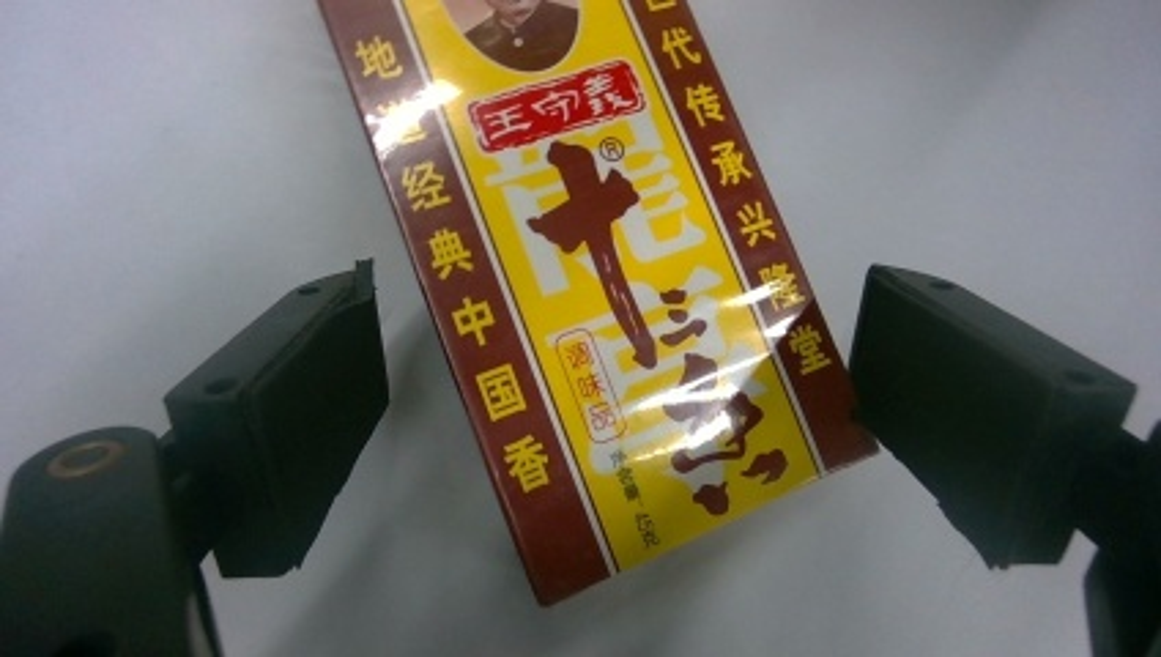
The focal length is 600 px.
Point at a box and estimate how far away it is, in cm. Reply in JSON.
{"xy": [655, 384], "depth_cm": 8.7}
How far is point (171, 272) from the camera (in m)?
0.103
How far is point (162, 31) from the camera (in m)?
0.110
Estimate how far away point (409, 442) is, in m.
0.105
